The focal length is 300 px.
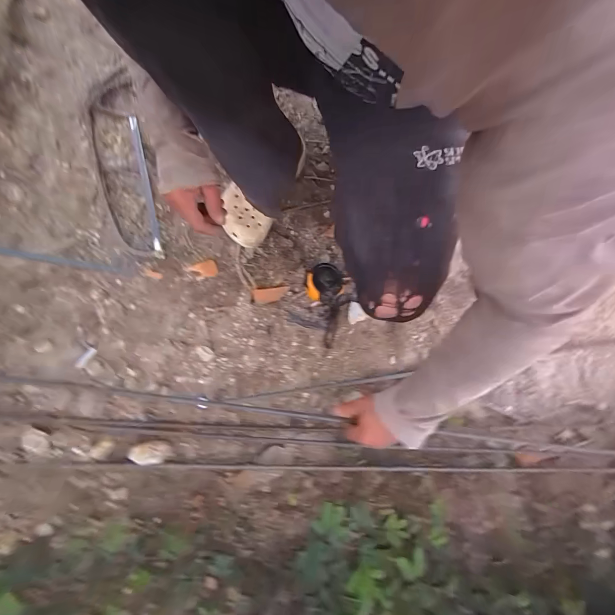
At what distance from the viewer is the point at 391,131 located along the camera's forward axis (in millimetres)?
371

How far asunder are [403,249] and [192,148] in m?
0.31

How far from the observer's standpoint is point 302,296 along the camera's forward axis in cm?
62.3

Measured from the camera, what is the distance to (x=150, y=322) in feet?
1.75

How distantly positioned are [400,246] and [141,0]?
36.3 centimetres

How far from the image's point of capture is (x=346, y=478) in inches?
23.15

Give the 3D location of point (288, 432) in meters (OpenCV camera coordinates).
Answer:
(-0.036, 0.240, 0.578)

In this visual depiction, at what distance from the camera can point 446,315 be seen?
698 millimetres

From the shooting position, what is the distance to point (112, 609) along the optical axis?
1.371 ft

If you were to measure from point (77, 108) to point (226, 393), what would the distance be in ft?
2.00

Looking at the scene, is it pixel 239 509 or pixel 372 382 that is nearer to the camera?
pixel 239 509

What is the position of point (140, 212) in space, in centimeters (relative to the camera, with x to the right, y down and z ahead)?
(-32.2, -18.4, 57.6)

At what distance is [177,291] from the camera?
1.815 feet

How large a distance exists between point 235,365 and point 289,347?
109 millimetres

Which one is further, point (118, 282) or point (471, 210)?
point (118, 282)

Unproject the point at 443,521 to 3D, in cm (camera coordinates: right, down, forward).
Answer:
(25.7, 40.5, 56.7)

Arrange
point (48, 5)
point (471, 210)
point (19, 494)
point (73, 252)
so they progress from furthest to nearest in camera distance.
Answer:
point (48, 5), point (73, 252), point (19, 494), point (471, 210)

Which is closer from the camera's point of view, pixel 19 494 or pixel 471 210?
pixel 471 210

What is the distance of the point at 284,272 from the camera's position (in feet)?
2.07

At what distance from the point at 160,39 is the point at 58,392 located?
0.49 metres

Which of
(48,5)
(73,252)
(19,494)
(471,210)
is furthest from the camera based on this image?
(48,5)

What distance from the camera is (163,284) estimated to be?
553 millimetres

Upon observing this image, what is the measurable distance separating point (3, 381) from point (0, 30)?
61.8 centimetres
